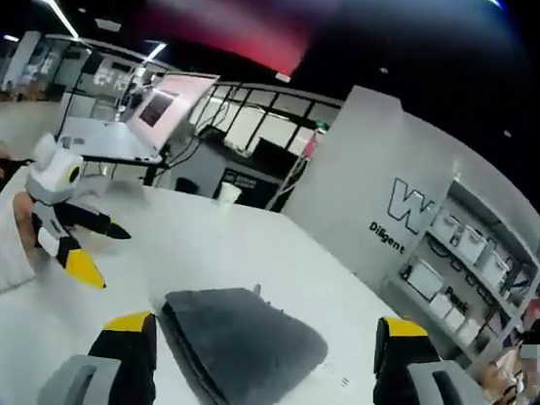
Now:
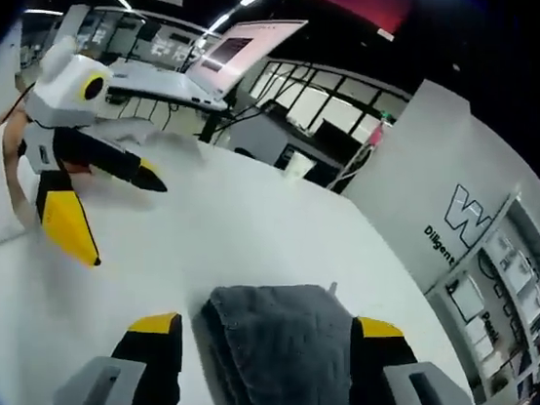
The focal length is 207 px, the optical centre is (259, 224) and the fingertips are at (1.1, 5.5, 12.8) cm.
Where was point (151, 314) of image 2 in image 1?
[124, 314]
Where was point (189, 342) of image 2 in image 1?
[160, 337]
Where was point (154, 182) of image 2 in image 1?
[122, 233]
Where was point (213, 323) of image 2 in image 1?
[171, 316]
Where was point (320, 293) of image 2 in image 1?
[245, 293]
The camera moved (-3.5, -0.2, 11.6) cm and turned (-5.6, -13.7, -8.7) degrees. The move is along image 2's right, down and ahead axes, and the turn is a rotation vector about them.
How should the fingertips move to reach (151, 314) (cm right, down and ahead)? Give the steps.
Match in image 1: (124, 314)
Lens distortion: too large to triangulate
Depth by eye: about 15.1 cm
Right of the camera: about -9.5 cm
Down from the camera: about 7.9 cm
Offset = (right, down, depth) - fingertips = (-9.5, 7.9, 15.1) - (1.1, 5.5, 12.8) = (-10.6, 2.4, 2.3) cm
Would closing now pinch that exact spot? no
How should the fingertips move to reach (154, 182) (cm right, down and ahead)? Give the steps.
Match in image 1: (122, 233)
Lens distortion: too large to triangulate
Depth by eye: about 21.6 cm
Right of the camera: about -12.4 cm
Down from the camera: about -4.9 cm
Offset = (right, down, depth) - fingertips = (-12.4, -4.9, 21.6) - (1.1, 5.5, 12.8) = (-13.5, -10.4, 8.8) cm
Would closing now pinch that exact spot? no
